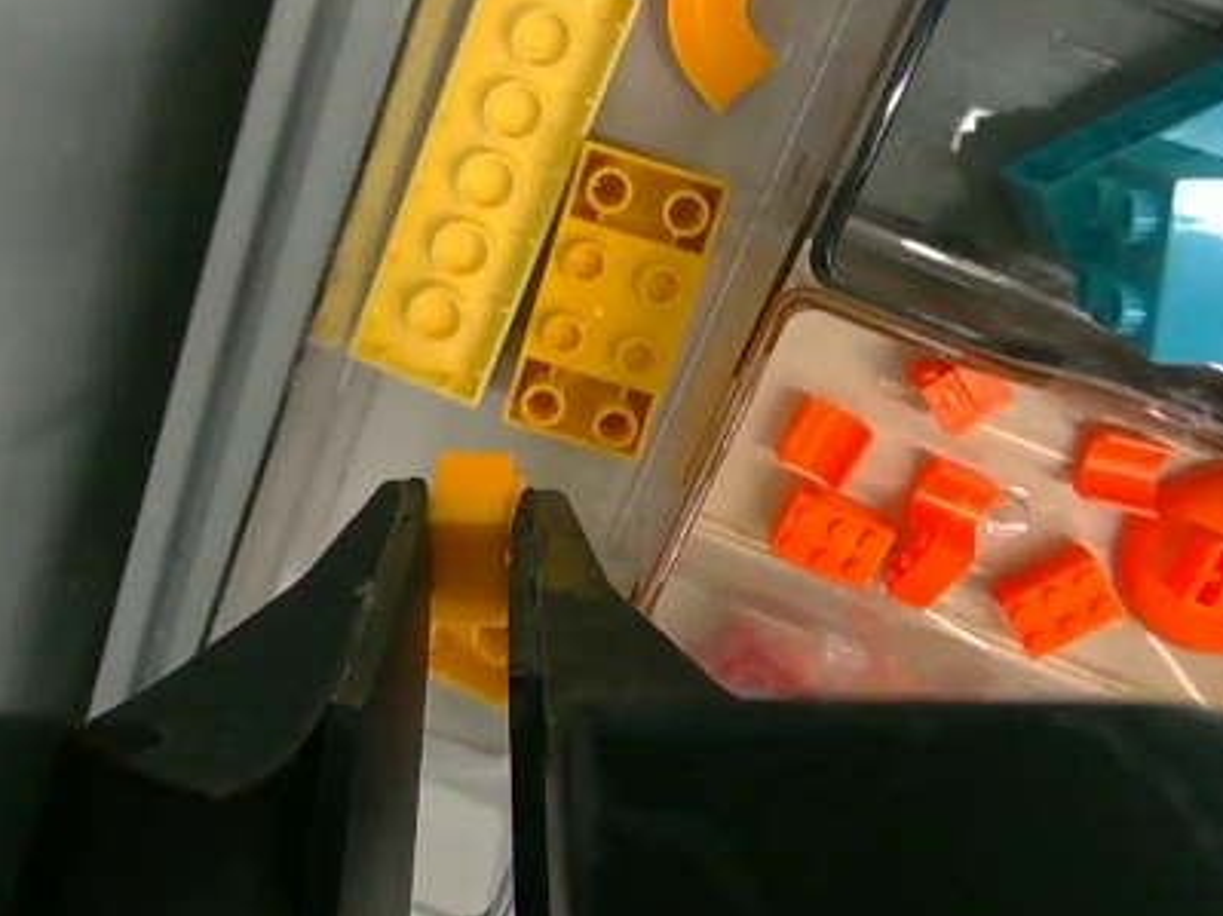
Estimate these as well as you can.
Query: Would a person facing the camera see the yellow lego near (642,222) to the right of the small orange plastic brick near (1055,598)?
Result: yes
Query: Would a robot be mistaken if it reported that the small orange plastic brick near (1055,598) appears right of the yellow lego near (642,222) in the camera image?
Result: no
